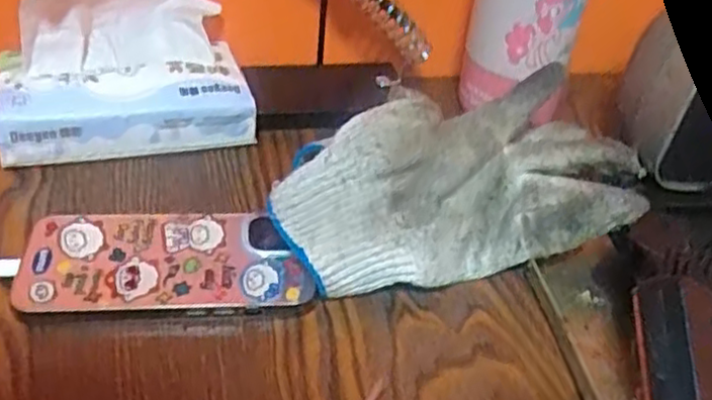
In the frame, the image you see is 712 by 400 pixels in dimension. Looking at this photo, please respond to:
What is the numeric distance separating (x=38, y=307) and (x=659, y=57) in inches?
14.48

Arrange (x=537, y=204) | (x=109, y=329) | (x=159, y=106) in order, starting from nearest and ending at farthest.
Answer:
(x=109, y=329), (x=537, y=204), (x=159, y=106)

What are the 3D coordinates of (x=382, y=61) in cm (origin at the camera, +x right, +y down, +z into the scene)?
(1.9, -10.0, 53.0)

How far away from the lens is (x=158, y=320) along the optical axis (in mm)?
350

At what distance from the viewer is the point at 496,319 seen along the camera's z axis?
1.223ft

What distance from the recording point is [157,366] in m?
0.331

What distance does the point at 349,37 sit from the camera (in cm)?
50.9

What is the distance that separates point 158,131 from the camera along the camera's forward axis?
43.5 centimetres

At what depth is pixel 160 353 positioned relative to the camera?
1.110ft

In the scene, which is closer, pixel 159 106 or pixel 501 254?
pixel 501 254

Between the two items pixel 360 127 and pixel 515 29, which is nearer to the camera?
pixel 360 127

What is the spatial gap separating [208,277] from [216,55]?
162mm

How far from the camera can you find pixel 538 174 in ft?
1.276

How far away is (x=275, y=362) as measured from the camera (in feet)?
1.101

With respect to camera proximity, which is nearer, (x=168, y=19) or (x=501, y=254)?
(x=501, y=254)

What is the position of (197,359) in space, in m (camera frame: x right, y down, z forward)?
(-0.072, 0.073, 0.337)

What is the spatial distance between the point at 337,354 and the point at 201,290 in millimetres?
73

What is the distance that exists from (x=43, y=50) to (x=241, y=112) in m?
0.118

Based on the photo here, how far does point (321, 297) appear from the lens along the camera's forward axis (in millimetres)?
363

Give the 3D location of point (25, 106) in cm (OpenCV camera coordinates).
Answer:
(-18.7, -5.3, 41.8)

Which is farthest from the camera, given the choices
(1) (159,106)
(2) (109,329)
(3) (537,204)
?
(1) (159,106)

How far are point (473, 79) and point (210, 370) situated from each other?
0.891 ft

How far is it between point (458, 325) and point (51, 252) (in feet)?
0.672
